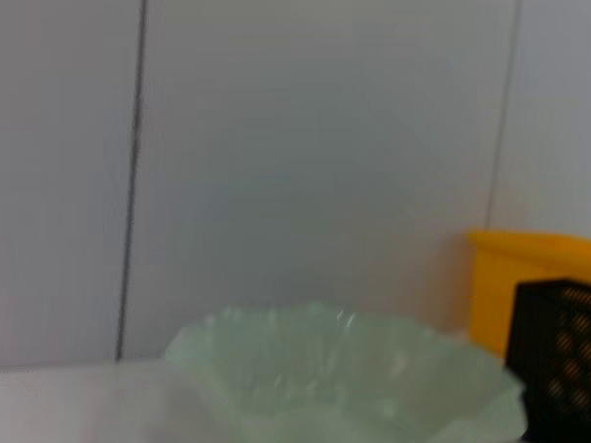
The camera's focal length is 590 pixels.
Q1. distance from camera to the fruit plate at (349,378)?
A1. The depth is 44.9 centimetres.

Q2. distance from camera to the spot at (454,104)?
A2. The depth is 60.5 centimetres.

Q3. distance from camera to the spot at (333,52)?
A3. The depth is 52.0 centimetres.

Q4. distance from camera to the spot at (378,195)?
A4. The depth is 57.1 centimetres.

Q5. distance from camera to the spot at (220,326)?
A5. The depth is 44.0 centimetres.

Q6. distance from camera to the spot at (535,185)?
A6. The depth is 69.2 centimetres.

